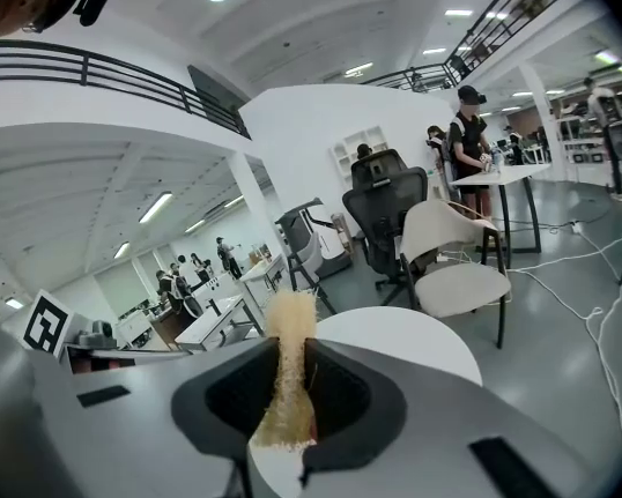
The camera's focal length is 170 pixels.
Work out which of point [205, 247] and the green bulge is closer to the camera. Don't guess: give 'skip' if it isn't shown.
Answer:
skip
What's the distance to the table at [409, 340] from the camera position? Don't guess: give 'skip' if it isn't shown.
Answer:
About 0.35 meters
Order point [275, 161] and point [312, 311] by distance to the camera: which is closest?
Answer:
Point [312, 311]
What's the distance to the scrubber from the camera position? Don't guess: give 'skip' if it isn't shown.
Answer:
About 0.09 meters
